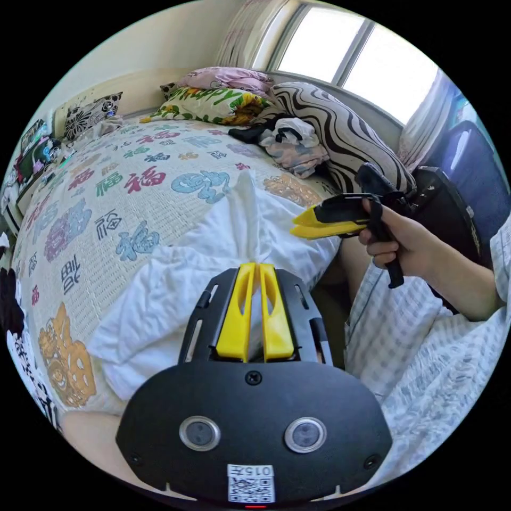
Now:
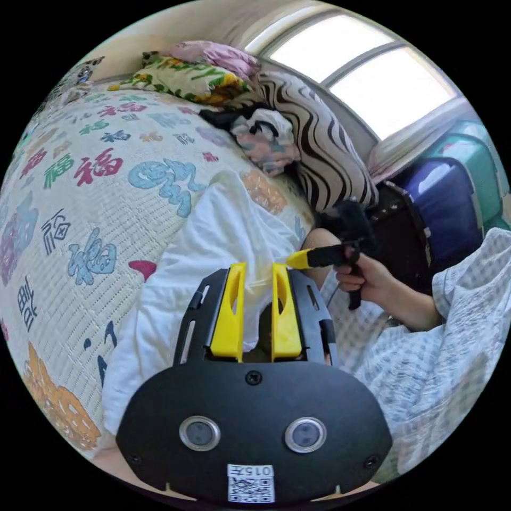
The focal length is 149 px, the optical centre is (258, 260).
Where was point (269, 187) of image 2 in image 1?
[301, 187]
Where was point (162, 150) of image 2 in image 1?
[198, 164]
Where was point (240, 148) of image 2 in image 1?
[270, 157]
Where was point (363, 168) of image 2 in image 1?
[391, 153]
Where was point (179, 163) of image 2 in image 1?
[214, 173]
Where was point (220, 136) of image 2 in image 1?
[250, 149]
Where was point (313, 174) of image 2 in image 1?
[343, 169]
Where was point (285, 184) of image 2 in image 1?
[319, 184]
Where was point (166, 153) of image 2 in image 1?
[203, 166]
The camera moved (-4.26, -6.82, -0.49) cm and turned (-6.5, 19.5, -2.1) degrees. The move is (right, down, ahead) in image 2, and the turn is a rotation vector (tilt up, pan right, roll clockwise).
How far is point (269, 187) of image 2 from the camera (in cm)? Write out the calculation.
In image 1: (301, 187)
Lens distortion: too large to triangulate
Depth ≈ 53.9 cm
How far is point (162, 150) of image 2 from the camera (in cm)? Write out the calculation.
In image 1: (198, 164)
Lens distortion: too large to triangulate
Depth ≈ 31.5 cm
